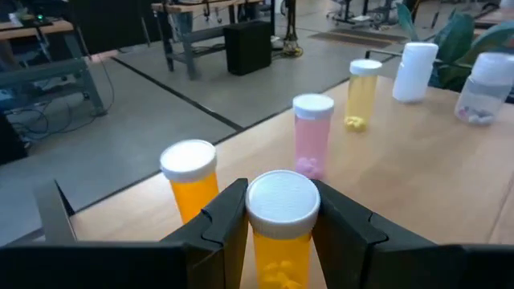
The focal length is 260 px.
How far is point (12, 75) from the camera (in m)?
2.171
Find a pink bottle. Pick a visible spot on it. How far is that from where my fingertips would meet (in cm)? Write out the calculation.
Where the fingertips would meet: at (282, 192), depth ≈ 11.0 cm
Pink bottle: at (312, 132), depth ≈ 17.2 cm
Forward = object depth - fingertip depth = 17.2 - 11.0 = 6.2 cm
Right of the fingertips ≈ 2.6 cm
Down from the fingertips ≈ -2.8 cm
Straight-line distance = √(forward² + right² + down²) = √(6.2² + 2.6² + (-2.8)²) = 7.3 cm
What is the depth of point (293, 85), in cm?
302.4
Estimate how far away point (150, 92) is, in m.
3.028
